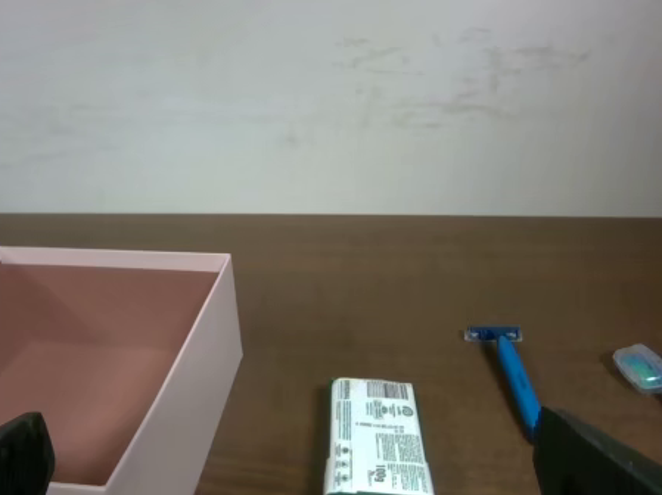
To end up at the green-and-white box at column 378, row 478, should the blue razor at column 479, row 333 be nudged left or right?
left
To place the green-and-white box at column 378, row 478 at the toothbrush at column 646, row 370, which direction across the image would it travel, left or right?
right
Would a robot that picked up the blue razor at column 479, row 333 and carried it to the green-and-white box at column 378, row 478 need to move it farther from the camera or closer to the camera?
closer
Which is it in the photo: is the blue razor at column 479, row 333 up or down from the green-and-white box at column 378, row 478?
up
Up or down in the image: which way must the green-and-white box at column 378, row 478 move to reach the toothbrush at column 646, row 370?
up
